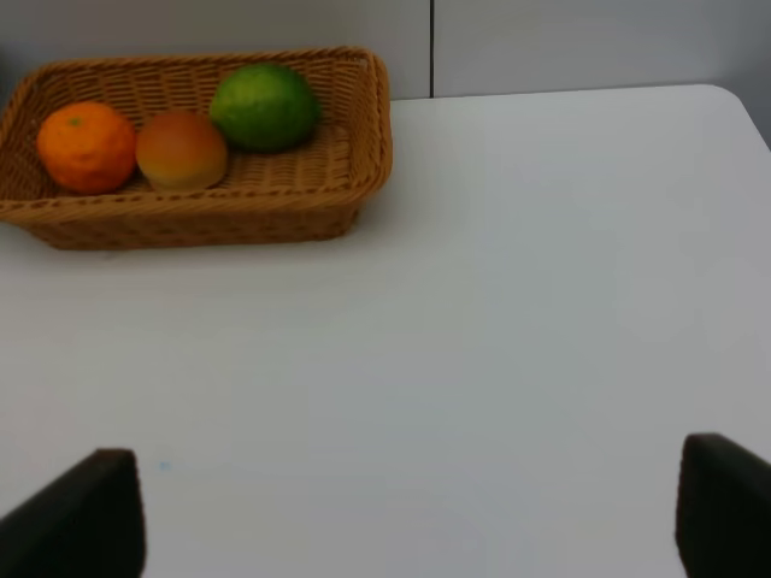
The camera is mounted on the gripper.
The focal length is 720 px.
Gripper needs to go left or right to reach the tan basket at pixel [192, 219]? Left.
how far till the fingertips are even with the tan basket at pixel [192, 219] ~15.2 inches.
